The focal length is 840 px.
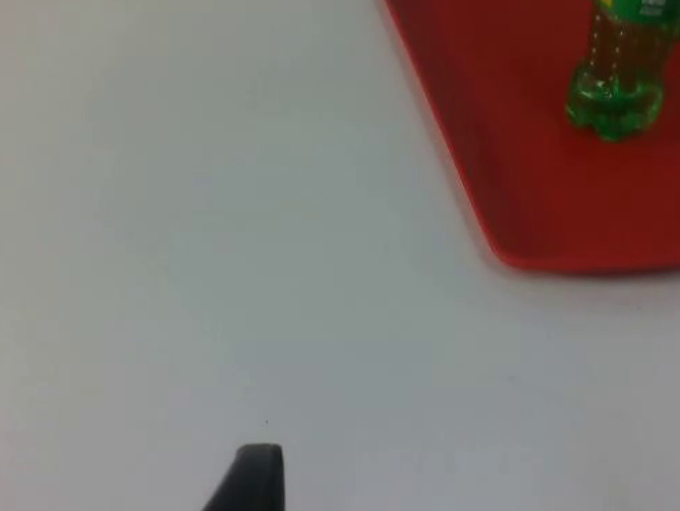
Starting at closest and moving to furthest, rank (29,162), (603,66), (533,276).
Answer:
1. (533,276)
2. (603,66)
3. (29,162)

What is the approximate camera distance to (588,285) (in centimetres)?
49.3

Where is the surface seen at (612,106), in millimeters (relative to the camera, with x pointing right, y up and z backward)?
(174, 96, -554)

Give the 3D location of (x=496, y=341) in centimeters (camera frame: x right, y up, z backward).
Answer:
(8.6, -4.8, -46.9)

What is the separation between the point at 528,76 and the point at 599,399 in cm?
26.8

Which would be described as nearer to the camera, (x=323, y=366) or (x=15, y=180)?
(x=323, y=366)

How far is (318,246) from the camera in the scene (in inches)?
20.39

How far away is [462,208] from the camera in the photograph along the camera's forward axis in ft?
1.754

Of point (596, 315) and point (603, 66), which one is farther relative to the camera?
point (603, 66)

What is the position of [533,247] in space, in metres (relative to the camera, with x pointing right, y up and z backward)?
(0.116, 0.004, -0.510)

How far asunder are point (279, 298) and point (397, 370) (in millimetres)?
84

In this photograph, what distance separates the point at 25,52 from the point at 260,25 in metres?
0.185

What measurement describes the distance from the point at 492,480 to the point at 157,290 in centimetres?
22.0

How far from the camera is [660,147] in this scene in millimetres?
564

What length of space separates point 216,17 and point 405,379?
37.0 cm

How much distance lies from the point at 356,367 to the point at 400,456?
5.7 cm

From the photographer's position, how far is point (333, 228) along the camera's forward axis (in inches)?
20.74

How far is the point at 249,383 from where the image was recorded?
45.4 cm

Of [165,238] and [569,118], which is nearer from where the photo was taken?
[165,238]

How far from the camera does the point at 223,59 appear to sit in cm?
64.5

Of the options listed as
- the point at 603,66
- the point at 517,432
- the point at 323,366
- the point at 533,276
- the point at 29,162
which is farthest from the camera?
the point at 29,162

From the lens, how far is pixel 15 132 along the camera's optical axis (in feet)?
1.957

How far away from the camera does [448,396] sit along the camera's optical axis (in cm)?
44.7
